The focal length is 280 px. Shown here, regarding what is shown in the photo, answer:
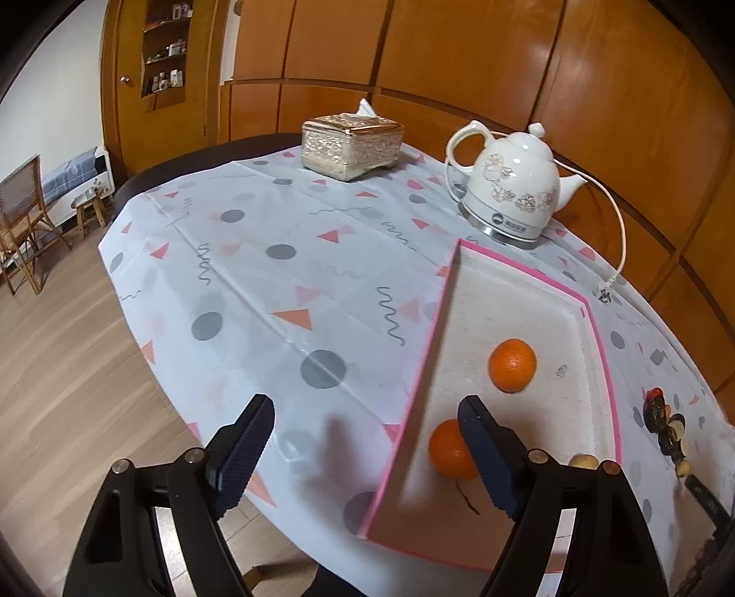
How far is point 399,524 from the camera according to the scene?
125mm

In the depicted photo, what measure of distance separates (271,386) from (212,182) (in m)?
0.373

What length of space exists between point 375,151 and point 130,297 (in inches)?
16.94

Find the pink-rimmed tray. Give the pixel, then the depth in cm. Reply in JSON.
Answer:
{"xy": [598, 354], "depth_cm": 21.3}

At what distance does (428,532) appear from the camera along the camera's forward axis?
12.3 centimetres

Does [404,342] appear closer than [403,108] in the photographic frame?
Yes

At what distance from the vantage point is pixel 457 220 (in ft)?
1.278

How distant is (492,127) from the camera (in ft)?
1.371

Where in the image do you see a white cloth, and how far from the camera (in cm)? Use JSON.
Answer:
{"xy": [257, 276], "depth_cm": 23.8}

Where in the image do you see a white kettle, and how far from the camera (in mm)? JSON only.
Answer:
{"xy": [517, 186], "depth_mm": 317}

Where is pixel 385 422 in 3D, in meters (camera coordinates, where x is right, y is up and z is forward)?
(0.013, -0.064, 0.170)

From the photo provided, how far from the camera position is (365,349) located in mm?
206

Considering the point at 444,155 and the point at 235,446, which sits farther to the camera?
the point at 444,155

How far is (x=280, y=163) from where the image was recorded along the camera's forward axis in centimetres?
45.5

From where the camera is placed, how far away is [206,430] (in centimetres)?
16.9

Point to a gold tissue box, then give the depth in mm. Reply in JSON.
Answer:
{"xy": [352, 145], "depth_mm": 379}

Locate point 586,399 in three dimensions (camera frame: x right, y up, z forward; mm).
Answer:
(213, -76, 201)

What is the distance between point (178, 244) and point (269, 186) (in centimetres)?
17.7

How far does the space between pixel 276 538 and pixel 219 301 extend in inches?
23.59

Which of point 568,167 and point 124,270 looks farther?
point 568,167

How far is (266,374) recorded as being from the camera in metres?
0.177
